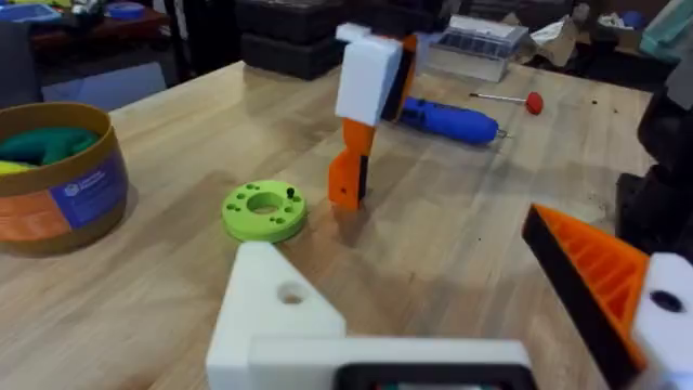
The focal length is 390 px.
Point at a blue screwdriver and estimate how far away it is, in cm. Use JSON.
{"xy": [458, 124], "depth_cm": 56.5}
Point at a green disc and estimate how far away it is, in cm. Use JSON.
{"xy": [263, 209], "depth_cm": 44.0}
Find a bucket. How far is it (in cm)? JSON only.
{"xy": [63, 198], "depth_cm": 34.0}
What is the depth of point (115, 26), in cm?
132.1
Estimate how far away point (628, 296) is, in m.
0.163
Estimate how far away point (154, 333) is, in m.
0.315
